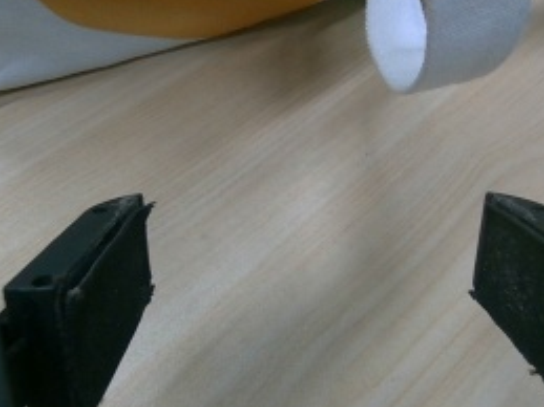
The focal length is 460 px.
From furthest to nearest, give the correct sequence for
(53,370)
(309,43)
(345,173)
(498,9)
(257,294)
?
1. (309,43)
2. (345,173)
3. (257,294)
4. (498,9)
5. (53,370)

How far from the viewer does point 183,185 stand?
0.521 feet

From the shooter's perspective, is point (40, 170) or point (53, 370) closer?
point (53, 370)

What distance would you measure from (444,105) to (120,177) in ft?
0.422

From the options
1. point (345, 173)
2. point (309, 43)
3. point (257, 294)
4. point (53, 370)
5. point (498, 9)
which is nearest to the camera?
point (53, 370)

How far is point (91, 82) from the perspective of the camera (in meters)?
0.181

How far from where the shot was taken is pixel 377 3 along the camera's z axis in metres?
0.139

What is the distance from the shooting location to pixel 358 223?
0.507 ft

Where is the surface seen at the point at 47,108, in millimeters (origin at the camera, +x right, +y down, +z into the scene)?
(-86, -37, 174)

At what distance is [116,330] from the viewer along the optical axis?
0.262 feet

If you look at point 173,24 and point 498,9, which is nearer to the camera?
point 498,9

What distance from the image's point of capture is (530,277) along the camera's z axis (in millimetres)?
79

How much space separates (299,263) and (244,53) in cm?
9.8

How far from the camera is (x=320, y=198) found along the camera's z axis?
0.159m

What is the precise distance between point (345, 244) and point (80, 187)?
3.61 inches

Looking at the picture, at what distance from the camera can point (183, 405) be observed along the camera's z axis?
0.124 m

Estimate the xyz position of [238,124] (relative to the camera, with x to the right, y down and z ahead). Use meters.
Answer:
(-0.013, -0.030, 0.174)

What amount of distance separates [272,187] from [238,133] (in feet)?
0.089

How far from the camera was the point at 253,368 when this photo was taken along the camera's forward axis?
130 millimetres

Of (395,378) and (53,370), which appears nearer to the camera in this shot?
(53,370)

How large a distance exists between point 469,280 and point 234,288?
0.075 m

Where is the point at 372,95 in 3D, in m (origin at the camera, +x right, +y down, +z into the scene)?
(0.041, -0.044, 0.185)
